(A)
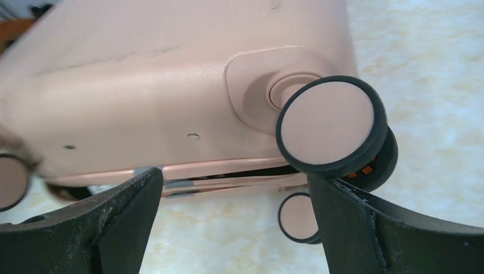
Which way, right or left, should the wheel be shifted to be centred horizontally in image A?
left
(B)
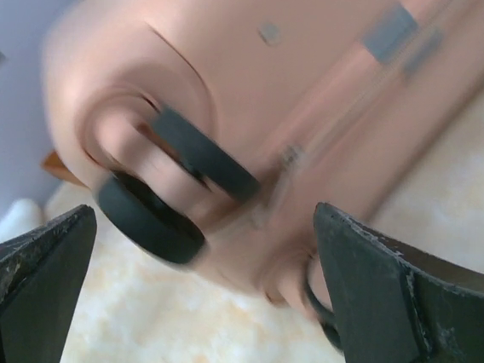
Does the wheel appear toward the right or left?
left
